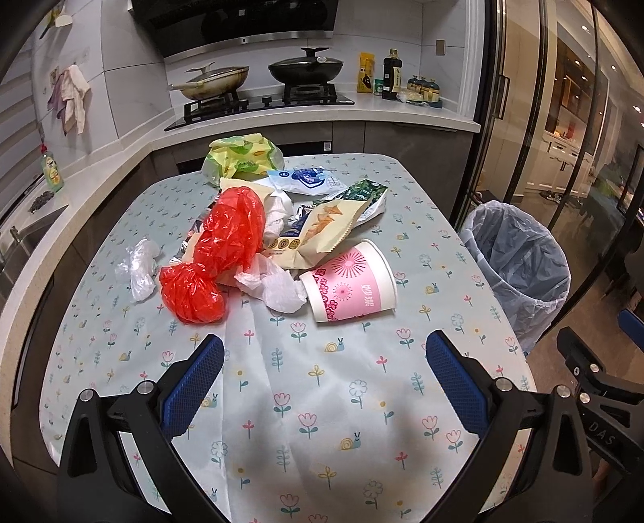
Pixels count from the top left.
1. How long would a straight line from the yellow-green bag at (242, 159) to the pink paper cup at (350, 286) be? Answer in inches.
Roughly 14.5 in.
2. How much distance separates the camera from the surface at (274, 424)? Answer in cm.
Roughly 17.7 cm.
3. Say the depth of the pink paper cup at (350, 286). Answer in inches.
Roughly 9.2 in.
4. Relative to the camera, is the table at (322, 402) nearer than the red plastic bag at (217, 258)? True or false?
True.
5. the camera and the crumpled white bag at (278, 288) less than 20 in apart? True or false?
True.
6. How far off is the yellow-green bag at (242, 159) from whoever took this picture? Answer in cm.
Roughly 45.1 cm.
